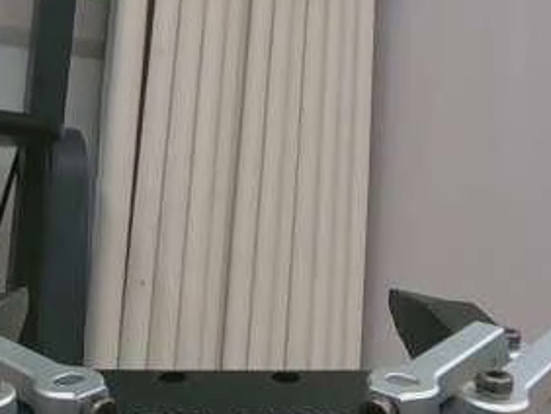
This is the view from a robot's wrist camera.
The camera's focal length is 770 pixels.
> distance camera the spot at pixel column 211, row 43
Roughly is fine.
It's about 90 cm away.
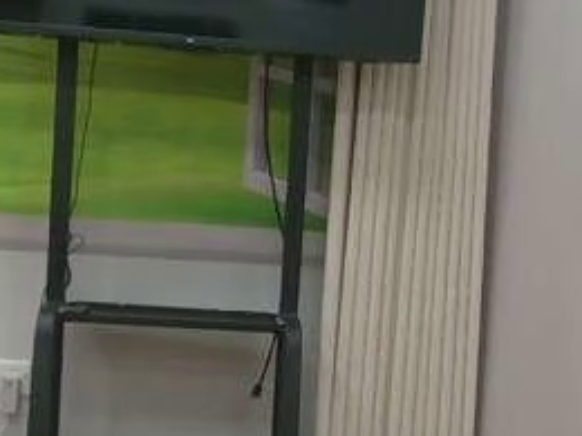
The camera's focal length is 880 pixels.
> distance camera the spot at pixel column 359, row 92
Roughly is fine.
It's about 198 cm away.
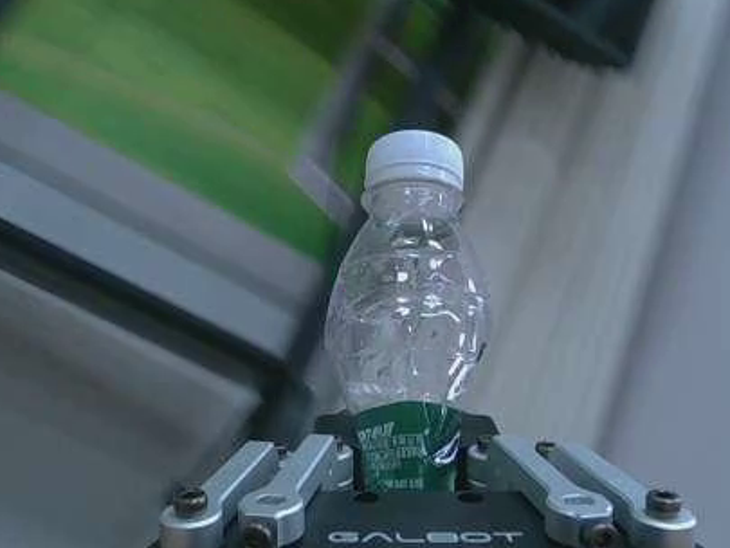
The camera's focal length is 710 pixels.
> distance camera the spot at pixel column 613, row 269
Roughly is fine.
It's about 87 cm away.
